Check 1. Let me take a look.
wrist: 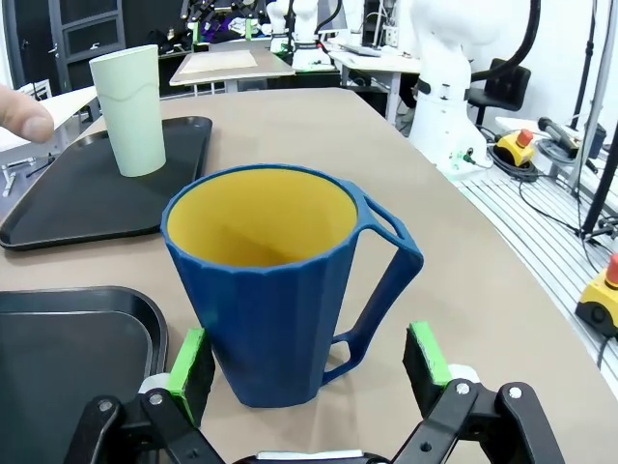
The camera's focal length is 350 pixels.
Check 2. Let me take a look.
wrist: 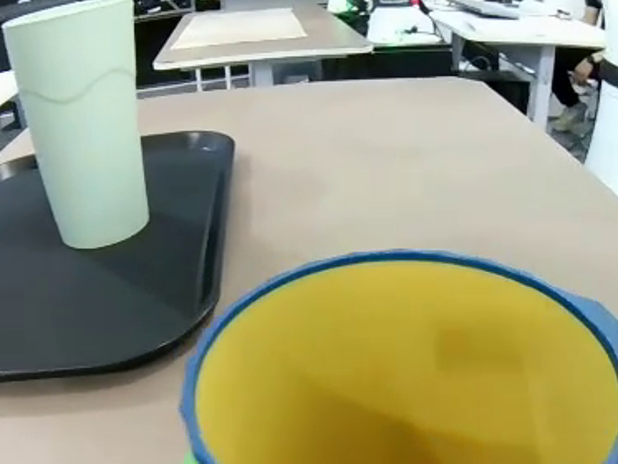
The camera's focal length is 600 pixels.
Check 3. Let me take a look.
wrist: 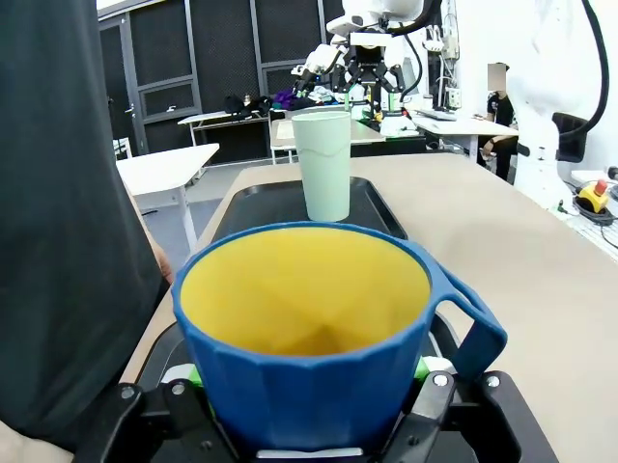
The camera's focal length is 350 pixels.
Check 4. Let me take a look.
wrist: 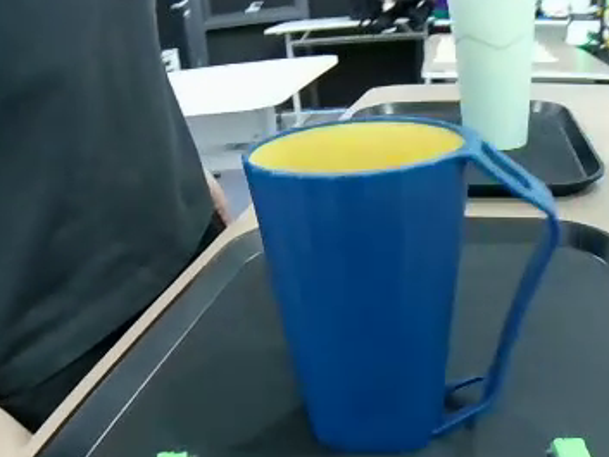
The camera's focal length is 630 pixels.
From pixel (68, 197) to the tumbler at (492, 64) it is 0.40 metres.
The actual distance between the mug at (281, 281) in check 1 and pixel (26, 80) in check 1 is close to 5.41 metres.
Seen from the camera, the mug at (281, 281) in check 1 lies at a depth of 0.10 metres.
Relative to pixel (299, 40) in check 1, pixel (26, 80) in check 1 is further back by 1.71 metres.
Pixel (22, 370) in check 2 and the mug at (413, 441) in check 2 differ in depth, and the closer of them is the mug at (413, 441) in check 2.
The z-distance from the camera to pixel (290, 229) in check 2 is 0.40 metres.
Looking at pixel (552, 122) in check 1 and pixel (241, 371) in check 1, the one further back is pixel (552, 122) in check 1.
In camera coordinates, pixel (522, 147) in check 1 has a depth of 0.75 metres.
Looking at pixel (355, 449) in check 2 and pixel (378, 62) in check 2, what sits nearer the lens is pixel (355, 449) in check 2.
